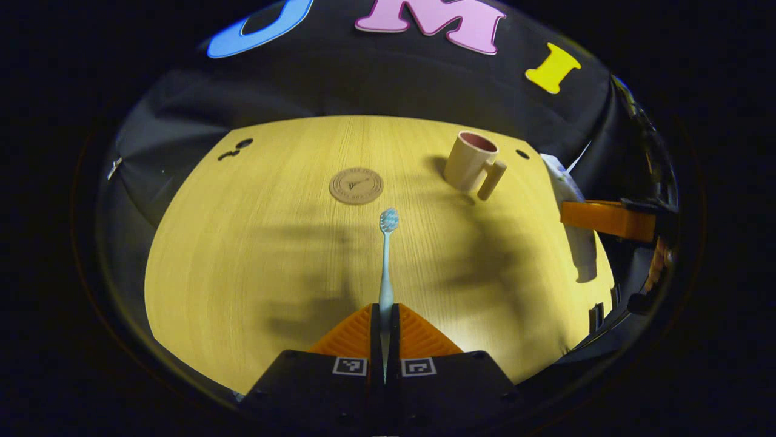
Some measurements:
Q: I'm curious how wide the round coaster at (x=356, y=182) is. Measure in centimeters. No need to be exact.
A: 9 centimetres
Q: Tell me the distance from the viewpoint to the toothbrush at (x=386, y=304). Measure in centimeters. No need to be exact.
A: 13 centimetres
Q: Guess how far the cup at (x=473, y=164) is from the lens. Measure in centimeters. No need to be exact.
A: 28 centimetres
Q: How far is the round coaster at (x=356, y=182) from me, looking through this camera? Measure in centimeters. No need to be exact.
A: 32 centimetres
